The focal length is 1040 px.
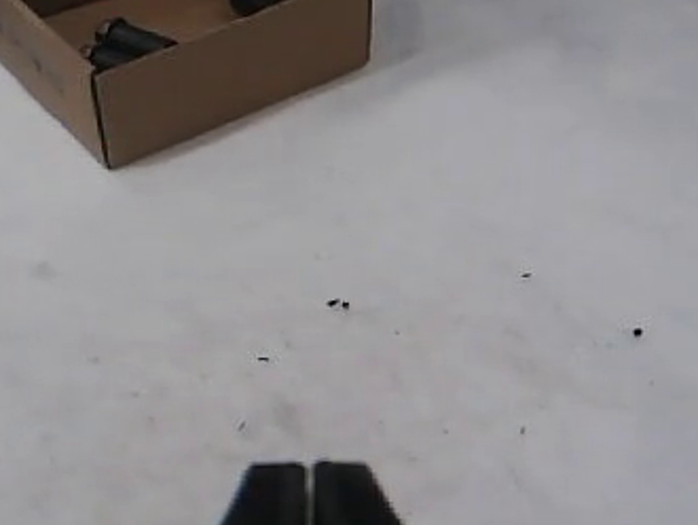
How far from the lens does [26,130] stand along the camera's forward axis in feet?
1.550

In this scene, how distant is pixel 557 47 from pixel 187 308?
0.251m

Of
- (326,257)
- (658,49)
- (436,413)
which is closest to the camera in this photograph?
(436,413)

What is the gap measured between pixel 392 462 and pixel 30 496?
4.46 inches

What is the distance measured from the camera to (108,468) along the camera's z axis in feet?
1.081

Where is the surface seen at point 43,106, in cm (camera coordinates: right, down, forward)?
(-14.3, -7.3, 48.3)

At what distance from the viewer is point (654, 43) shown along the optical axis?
529 mm

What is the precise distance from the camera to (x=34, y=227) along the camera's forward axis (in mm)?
420

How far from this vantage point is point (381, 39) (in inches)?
21.05

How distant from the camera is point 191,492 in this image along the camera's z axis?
0.323m

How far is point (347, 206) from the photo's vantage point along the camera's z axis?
0.430 m

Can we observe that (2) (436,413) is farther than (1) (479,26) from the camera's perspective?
No

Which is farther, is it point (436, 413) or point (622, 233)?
point (622, 233)

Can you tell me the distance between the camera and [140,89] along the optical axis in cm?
43.3

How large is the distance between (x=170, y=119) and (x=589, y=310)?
0.639 ft

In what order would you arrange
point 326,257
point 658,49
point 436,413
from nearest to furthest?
point 436,413 → point 326,257 → point 658,49

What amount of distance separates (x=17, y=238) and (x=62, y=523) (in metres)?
0.142

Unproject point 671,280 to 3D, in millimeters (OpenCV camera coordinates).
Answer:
(120, 7, 398)

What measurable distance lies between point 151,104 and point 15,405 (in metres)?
0.150

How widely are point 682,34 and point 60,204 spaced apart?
320 millimetres

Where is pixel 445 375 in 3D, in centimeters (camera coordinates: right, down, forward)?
(3.3, 3.9, 36.1)

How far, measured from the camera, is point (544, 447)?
1.108ft
